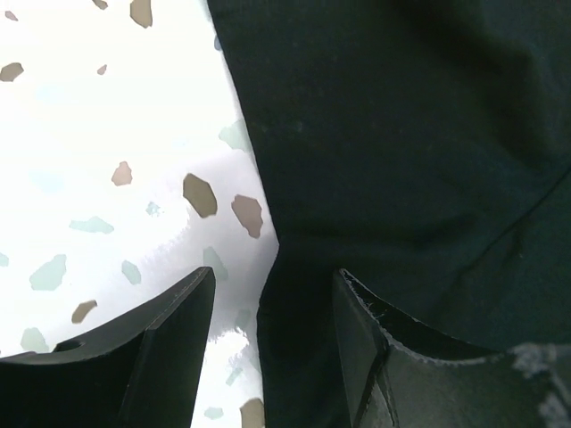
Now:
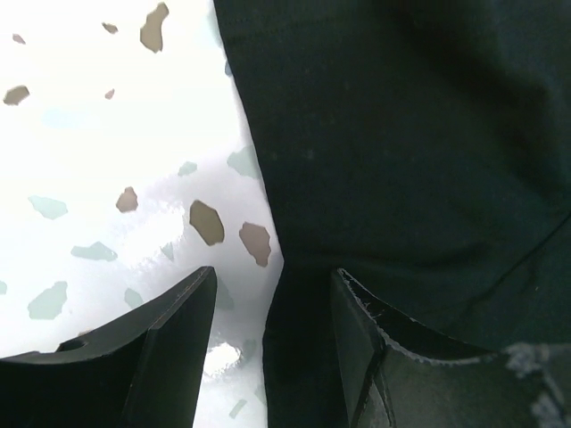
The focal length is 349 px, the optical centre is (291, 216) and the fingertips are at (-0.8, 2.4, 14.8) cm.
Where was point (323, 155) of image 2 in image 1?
[312, 128]
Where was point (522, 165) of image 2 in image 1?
[508, 134]
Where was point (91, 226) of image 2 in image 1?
[87, 200]
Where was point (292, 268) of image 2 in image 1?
[287, 251]
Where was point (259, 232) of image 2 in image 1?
[250, 204]
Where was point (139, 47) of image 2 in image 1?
[129, 22]
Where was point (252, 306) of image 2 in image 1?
[245, 276]
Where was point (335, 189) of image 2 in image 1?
[324, 162]
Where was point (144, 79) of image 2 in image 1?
[135, 55]
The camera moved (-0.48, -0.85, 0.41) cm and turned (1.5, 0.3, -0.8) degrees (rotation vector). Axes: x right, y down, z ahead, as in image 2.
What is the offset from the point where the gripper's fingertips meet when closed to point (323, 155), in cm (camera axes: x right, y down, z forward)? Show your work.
Same point in image 1: (312, 128)
Lens distortion: small
Corrected for the turn = (312, 128) rotated by (-1.5, -0.3, 0.8) degrees = (311, 138)
Shift in y = 138 - 155 = -17 px
Pixels from centre = 138 - 216 = -78 px
Depth = (focal length × move down - pixels from centre × move ahead) / shift = (349 × (-0.85) - (-78) × 0.41) / (-17) = (-296.65 - (-31.98)) / (-17) = -264.67 / (-17) = 15.6 cm
Right of the camera = (x - centre x) × depth / focal length = (323 - 291) × 15.6 / 349 = 1.4 cm
Down from the camera = (y - centre y) × depth / focal length = (155 - 216) × 15.6 / 349 = -2.7 cm
From the fingertips = (right, down, depth) - fingertips = (1.4, -2.7, 15.6) - (-0.8, 2.4, 14.8) = (2.2, -5.1, 0.8) cm
Between the fingers? no
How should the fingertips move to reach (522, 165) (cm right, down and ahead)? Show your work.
Same point in image 1: (508, 134)
Lens distortion: small
Corrected for the turn = (508, 134) rotated by (-1.5, -0.3, 0.8) degrees = (505, 147)
Shift in y = 147 - 165 = -18 px
Pixels from centre = 147 - 216 = -69 px
Depth = (focal length × move down - pixels from centre × move ahead) / shift = (349 × (-0.85) - (-69) × 0.41) / (-18) = (-296.65 - (-28.29)) / (-18) = -268.36 / (-18) = 14.9 cm
Right of the camera = (x - centre x) × depth / focal length = (522 - 291) × 14.9 / 349 = 9.9 cm
Down from the camera = (y - centre y) × depth / focal length = (165 - 216) × 14.9 / 349 = -2.2 cm
From the fingertips = (right, down, depth) - fingertips = (9.9, -2.2, 14.9) - (-0.8, 2.4, 14.8) = (10.7, -4.6, 0.1) cm
Between the fingers? no
